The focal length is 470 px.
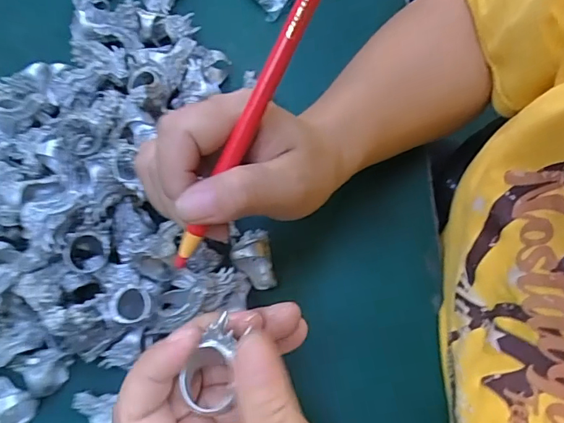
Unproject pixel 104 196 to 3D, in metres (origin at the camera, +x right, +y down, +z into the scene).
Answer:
(-0.107, -0.009, 0.277)

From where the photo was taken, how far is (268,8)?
15.38 inches

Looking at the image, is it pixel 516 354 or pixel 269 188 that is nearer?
pixel 269 188

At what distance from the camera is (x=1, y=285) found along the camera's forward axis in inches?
10.09

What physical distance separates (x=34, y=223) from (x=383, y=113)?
0.213 m

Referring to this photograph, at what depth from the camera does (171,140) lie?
195 millimetres

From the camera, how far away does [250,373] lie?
0.548ft

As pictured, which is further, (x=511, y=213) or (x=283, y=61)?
(x=511, y=213)

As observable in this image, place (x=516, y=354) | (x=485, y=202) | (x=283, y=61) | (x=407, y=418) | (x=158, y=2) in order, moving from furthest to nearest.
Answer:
(x=158, y=2), (x=407, y=418), (x=485, y=202), (x=516, y=354), (x=283, y=61)

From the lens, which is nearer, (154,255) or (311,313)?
(154,255)

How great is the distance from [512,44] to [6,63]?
0.374 m

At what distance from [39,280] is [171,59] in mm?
175

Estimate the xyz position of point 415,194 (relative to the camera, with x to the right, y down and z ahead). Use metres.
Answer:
(0.095, -0.013, 0.346)

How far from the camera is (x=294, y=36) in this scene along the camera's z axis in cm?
19.4

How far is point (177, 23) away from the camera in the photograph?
1.211 feet

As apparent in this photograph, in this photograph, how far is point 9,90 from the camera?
13.26 inches

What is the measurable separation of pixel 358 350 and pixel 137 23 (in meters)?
0.298

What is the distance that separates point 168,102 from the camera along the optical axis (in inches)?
13.47

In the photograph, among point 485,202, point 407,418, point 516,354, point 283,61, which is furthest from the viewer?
point 407,418

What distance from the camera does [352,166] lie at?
27.2cm

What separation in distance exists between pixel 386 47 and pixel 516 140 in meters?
0.111

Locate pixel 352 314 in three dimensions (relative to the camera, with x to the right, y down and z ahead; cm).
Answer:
(4.7, 7.0, 33.0)

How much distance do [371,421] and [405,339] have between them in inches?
2.25
